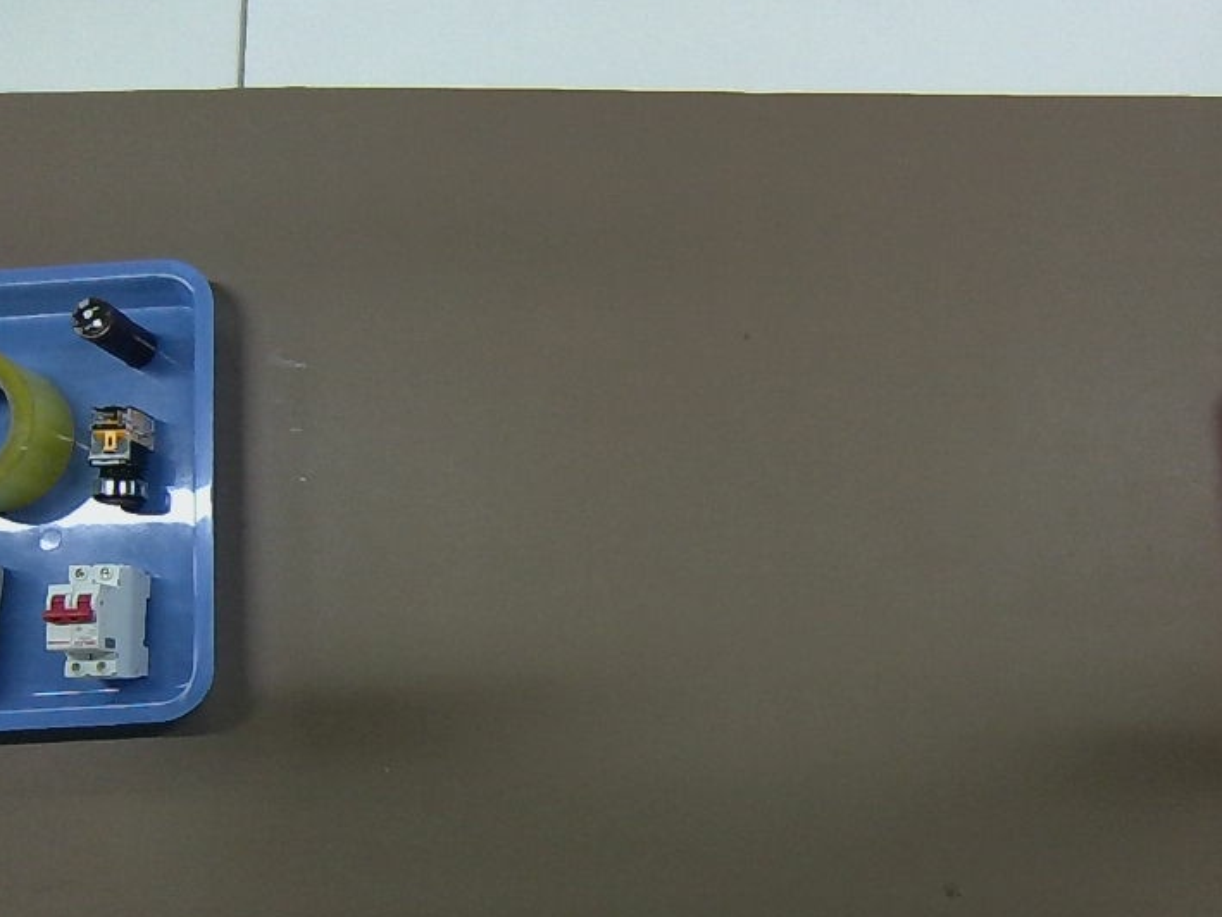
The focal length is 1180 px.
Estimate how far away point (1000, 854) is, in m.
0.84
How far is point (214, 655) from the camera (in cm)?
83.7
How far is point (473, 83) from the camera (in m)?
0.90
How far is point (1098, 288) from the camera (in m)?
0.88
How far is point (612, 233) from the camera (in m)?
0.89
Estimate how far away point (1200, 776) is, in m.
0.84
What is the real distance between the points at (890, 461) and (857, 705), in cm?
18.1
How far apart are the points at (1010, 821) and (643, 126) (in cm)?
58.1
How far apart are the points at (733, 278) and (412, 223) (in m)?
0.24
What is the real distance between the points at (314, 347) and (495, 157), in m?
0.20
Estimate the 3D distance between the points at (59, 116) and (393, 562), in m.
0.43
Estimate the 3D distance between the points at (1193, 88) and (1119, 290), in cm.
17.3
